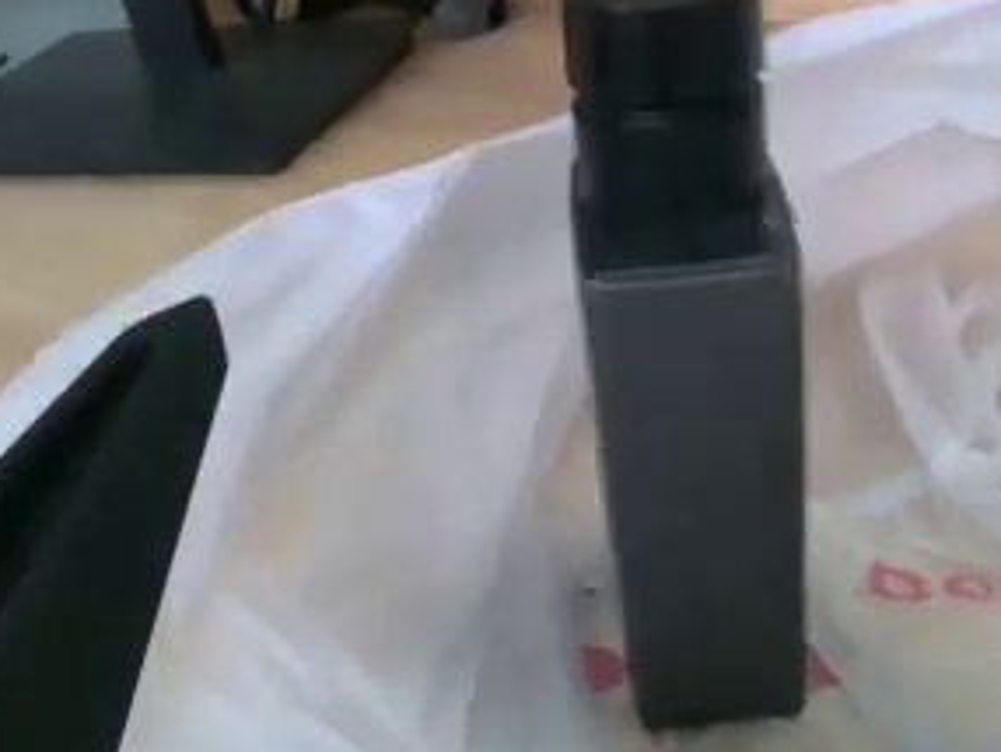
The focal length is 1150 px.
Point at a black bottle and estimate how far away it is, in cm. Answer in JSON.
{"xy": [684, 236], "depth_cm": 17.8}
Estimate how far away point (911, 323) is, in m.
0.320
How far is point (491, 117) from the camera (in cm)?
53.2
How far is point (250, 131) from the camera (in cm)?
52.3
